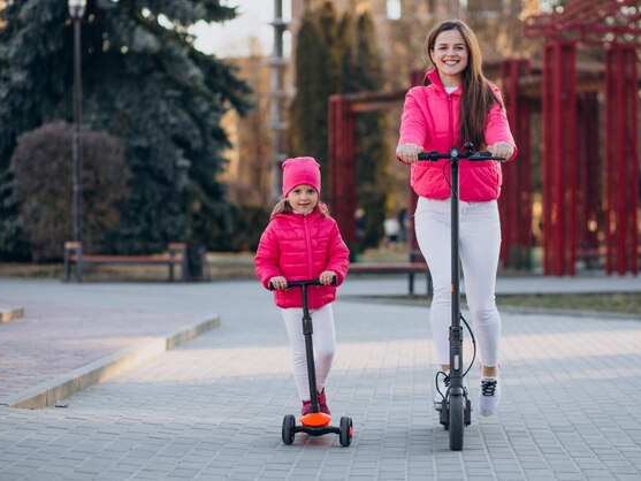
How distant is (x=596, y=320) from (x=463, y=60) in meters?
9.86

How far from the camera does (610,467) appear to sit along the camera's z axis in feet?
19.9

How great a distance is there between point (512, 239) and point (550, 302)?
11.9 metres

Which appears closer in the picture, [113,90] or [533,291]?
[533,291]

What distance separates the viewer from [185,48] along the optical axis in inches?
1339

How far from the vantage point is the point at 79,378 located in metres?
8.98

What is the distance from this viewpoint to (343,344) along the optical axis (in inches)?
503

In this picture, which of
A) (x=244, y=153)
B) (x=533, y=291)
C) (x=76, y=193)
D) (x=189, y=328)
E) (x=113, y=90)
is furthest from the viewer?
(x=244, y=153)

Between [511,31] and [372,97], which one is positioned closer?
[372,97]

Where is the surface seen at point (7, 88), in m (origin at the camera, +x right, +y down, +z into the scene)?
(-7.90, -3.85, 33.60)

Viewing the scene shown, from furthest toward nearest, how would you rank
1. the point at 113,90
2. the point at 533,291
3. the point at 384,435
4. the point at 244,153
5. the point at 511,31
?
the point at 244,153 → the point at 511,31 → the point at 113,90 → the point at 533,291 → the point at 384,435

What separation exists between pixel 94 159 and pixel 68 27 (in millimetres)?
5350

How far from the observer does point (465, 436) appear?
22.7 feet

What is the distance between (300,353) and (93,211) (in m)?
23.9

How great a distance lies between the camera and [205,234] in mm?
37187

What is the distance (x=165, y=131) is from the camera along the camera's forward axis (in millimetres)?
33756

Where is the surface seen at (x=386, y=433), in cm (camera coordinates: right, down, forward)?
(35, 104, 713)

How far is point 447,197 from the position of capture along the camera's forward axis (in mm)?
6744

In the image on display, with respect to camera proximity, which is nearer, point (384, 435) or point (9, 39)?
point (384, 435)

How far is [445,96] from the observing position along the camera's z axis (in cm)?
679

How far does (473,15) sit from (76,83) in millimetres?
24408

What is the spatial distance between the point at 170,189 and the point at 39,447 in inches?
1110

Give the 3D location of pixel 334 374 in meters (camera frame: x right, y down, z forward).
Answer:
(0.10, 1.02, 10.09)
